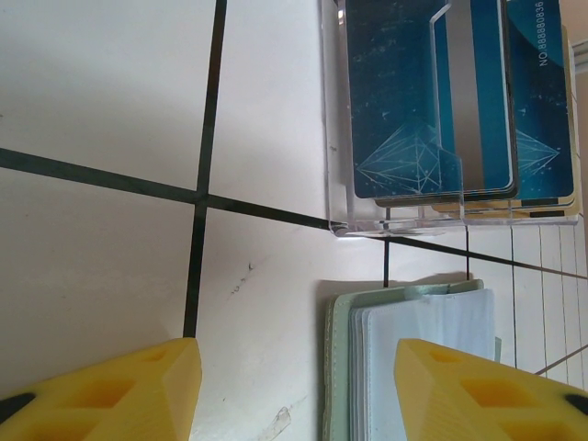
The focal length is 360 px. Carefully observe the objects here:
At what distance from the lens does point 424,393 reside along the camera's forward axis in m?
0.074

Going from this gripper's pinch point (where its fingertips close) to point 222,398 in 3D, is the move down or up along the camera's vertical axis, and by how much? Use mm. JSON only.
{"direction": "down", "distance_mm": 18}

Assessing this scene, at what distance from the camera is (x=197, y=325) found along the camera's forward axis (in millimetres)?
103

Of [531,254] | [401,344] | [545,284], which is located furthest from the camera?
[545,284]

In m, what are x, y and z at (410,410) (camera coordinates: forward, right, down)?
(0.083, 0.027, 0.043)

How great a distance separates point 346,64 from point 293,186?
0.200ft

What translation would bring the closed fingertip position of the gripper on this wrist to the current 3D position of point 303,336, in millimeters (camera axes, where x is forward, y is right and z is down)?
(38, 3, 7)

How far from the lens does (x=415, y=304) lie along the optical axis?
17.0cm

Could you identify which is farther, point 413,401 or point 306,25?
point 306,25

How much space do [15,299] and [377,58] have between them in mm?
142

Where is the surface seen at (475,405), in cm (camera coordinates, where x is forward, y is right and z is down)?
(6.0, 3.1, 3.1)

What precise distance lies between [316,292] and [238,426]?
0.170 feet

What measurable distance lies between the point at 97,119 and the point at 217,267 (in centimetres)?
5.0

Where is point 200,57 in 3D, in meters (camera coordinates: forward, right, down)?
(0.109, -0.028, -0.050)

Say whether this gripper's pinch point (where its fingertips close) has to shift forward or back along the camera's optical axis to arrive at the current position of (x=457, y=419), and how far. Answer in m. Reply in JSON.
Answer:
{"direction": "back", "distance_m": 0.034}

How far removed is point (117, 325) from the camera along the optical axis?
88mm

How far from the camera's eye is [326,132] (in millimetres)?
148

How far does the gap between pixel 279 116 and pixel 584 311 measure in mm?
624

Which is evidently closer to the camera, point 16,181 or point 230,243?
point 16,181

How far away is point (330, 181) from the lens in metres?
0.148

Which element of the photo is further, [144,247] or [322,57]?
[322,57]

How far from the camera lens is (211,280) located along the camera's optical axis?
10.7 centimetres

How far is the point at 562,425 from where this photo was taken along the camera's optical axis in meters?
0.056

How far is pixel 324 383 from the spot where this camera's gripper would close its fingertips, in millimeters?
52

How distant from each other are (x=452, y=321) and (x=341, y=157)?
0.114m

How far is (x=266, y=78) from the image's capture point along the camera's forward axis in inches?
5.02

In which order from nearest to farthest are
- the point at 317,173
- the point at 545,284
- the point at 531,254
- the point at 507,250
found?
the point at 317,173 → the point at 507,250 → the point at 531,254 → the point at 545,284
